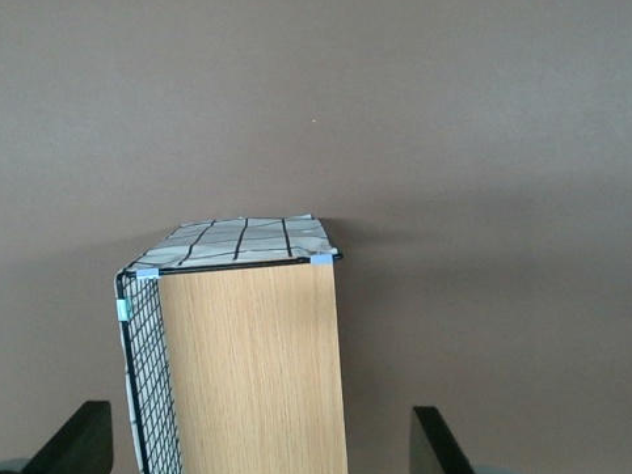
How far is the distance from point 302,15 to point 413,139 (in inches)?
6.86

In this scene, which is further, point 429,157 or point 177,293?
point 429,157

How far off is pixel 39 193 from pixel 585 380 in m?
0.652

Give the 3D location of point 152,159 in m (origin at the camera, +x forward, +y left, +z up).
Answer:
(0.535, 0.174, 0.083)

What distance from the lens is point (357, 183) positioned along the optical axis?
1.822ft

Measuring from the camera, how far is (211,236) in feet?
1.555

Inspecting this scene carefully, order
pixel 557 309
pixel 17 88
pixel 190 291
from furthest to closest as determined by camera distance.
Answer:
1. pixel 557 309
2. pixel 17 88
3. pixel 190 291

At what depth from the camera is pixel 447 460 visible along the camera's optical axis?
11.4 centimetres

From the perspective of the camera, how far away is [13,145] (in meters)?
0.524

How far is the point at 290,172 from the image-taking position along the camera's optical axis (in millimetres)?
550

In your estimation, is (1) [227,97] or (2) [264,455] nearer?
(2) [264,455]

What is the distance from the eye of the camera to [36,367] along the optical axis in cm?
55.6

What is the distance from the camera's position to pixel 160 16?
518mm

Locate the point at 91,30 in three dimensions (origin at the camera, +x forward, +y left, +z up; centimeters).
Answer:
(51.5, 23.2, 21.3)

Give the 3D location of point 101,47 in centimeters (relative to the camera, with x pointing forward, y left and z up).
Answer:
(51.8, 22.3, 19.6)

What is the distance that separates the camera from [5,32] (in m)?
0.510

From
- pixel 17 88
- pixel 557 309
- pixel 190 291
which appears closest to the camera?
pixel 190 291

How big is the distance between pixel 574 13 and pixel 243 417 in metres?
0.522

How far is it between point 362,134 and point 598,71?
0.261m

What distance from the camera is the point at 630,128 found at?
56.8 cm

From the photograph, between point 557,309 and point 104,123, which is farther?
point 557,309

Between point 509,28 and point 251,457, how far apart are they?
491mm

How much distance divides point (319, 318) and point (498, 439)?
35.4cm
